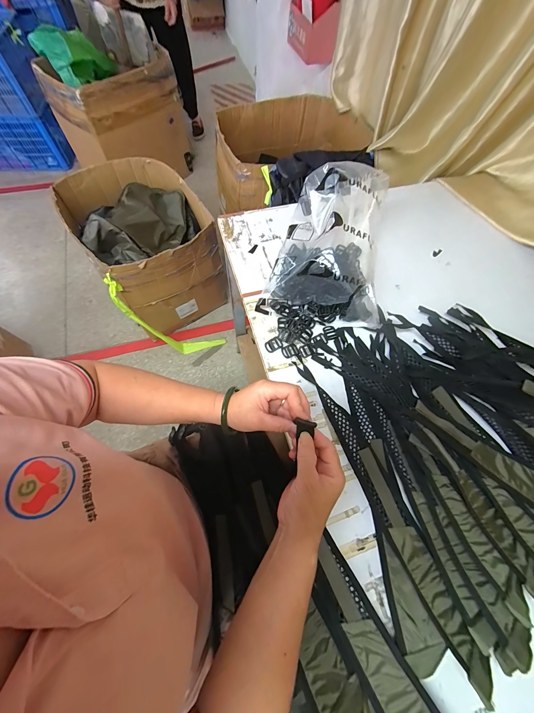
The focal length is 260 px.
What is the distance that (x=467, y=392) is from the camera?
498mm

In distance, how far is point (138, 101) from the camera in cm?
133.8

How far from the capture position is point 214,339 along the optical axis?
1.343m

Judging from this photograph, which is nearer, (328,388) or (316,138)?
(328,388)

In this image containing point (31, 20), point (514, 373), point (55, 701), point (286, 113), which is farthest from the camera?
point (31, 20)

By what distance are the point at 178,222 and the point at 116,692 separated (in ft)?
4.118

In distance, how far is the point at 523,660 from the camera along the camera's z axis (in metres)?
0.321

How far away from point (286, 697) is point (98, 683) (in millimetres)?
189

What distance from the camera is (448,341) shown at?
53.1cm

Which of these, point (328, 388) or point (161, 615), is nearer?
point (161, 615)

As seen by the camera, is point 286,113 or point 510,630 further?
point 286,113

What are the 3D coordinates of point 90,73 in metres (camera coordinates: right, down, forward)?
(-0.806, -1.291, 1.185)

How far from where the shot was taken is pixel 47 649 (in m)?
0.159

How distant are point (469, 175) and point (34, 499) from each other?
4.017 ft

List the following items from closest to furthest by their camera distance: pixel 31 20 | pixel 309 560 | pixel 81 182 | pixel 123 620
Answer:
1. pixel 123 620
2. pixel 309 560
3. pixel 81 182
4. pixel 31 20

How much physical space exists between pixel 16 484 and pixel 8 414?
54 millimetres

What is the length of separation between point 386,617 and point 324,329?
474 mm

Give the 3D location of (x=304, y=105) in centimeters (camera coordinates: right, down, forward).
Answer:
(18.4, -122.8, 127.2)

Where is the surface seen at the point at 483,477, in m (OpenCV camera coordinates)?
(0.365, 0.204, 0.438)

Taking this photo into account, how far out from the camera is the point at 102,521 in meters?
0.230

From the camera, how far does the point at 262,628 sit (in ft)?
0.873

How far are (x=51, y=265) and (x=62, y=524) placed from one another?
176.5 centimetres

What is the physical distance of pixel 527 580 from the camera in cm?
37.1
